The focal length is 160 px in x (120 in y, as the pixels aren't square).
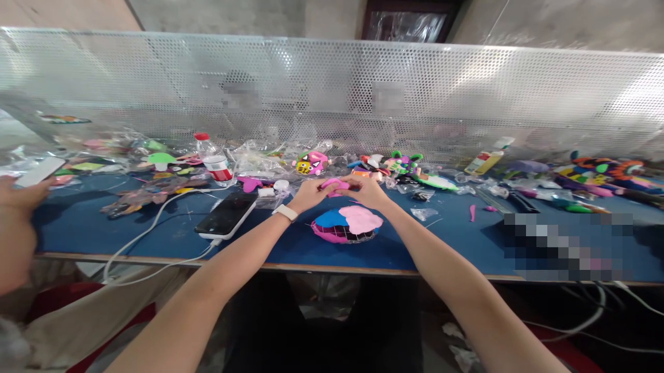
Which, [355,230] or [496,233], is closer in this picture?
[355,230]

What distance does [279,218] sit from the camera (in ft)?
1.20

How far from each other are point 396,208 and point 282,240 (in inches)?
11.00

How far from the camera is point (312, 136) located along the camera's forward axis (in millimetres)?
922

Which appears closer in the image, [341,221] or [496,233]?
[341,221]

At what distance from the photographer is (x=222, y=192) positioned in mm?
531

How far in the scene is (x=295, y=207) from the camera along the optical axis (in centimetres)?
38.7

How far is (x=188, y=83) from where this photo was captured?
34.67 inches

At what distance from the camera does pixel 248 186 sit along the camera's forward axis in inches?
21.49

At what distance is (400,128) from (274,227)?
108.3 centimetres

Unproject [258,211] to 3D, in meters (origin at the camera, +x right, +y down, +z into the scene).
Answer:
(-0.192, 0.089, 0.477)

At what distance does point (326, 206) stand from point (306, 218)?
7.5 cm

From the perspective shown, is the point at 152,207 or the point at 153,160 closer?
the point at 152,207

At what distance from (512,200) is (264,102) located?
5.101 ft

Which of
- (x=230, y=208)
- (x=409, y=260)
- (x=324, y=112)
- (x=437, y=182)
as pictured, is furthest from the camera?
(x=324, y=112)

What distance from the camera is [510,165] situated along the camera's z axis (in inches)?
26.03

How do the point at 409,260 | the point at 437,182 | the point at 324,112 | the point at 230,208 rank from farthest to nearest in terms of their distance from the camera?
the point at 324,112, the point at 437,182, the point at 230,208, the point at 409,260

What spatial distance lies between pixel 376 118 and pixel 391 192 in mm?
818

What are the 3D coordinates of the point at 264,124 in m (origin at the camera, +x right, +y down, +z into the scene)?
(-0.406, -0.567, 1.103)

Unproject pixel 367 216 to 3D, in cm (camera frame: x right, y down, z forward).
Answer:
(10.1, 9.0, 38.7)

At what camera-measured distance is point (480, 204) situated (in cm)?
54.1

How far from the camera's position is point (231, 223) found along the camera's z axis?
38.0cm

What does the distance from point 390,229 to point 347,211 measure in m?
0.12
